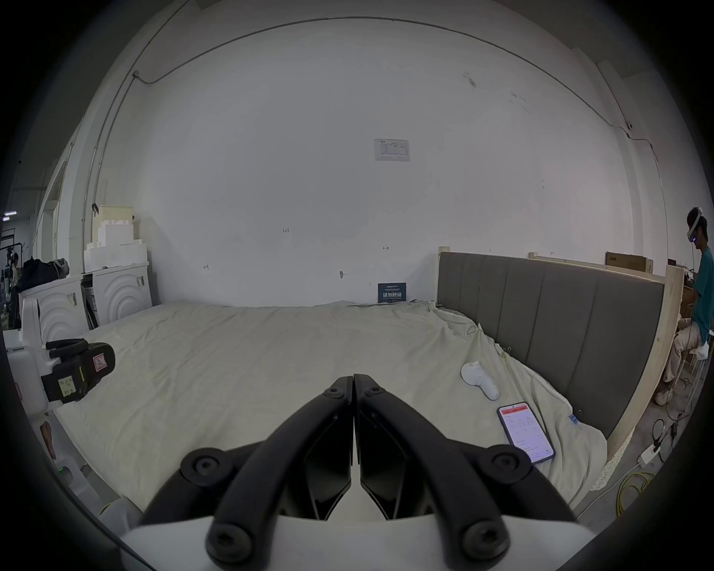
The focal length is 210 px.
How far is pixel [492, 191] from where the picture was taken? Report lengths in metres.

Close to 1.17 meters.

How far does the camera sit from pixel [459, 250]? Report lengths in metres.

Around 1.24 meters.

Along the viewing direction, how far away is pixel [292, 275]? Report lengths in metres.

1.27 meters or so.

What depth does the camera see pixel [322, 245] at? Report lengths in metres.

1.24 meters from the camera.

What's the camera's distance to pixel [209, 135]? Report lengths in metres.

The camera is 1.07 meters from pixel [209, 135].

Pixel [492, 191] to pixel [501, 251], how far? Report lengths in metres.

Best guess: 0.43 meters.

i need the depth for pixel [501, 251]
Report lengths in metres.

Close to 1.25 meters.

